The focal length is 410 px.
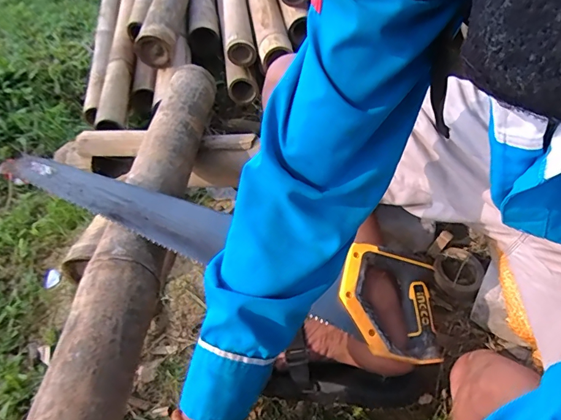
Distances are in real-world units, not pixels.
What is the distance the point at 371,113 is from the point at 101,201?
0.369 metres

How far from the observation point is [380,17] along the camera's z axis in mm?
274

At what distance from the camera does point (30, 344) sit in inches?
28.65

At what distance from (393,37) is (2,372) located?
0.755 m

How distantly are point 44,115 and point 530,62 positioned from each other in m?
1.267

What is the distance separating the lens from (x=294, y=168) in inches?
13.93

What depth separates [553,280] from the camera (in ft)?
1.333

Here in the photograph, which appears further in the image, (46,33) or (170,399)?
(46,33)

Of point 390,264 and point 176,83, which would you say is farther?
point 176,83

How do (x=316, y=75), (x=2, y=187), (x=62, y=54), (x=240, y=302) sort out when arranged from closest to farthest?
(x=316, y=75) → (x=240, y=302) → (x=2, y=187) → (x=62, y=54)

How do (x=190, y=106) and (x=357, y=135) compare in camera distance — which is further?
(x=190, y=106)

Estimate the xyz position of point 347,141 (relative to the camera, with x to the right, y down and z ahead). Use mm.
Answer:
(55, -55, 333)

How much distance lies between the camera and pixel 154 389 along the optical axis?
2.072 ft

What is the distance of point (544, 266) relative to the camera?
0.420 m

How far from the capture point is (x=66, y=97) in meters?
1.262

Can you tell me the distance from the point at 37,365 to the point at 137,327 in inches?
13.33

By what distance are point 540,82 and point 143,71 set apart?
1.043 metres

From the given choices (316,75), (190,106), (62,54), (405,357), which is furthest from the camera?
(62,54)

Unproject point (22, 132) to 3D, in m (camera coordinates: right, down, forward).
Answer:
(-0.680, -0.206, 1.162)

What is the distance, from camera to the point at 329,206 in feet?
1.197

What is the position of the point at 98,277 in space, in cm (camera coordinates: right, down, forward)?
(-20.3, 7.6, 48.5)

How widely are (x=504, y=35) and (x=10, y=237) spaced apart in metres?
0.987

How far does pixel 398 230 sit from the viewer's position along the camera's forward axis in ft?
2.287
